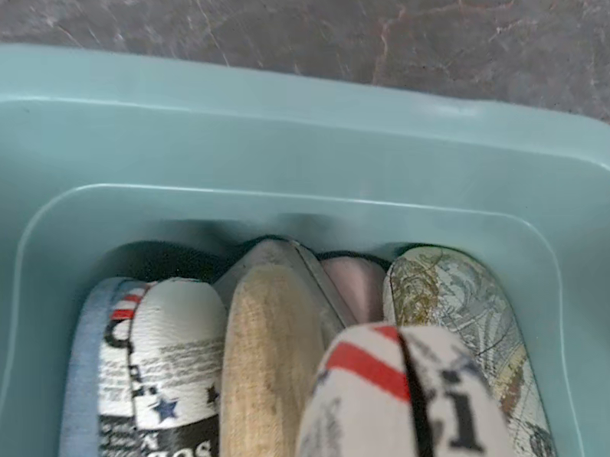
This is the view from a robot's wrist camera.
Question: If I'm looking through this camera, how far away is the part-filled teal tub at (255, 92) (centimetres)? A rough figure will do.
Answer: roughly 15 cm

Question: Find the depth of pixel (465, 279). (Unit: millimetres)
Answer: roughly 220 mm

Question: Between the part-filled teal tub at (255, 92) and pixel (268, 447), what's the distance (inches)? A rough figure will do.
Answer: roughly 4 in

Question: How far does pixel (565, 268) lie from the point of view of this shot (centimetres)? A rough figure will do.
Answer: roughly 19 cm

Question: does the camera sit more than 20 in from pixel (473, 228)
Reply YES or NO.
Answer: NO

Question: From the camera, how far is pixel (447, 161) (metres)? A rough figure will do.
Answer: roughly 0.16 m

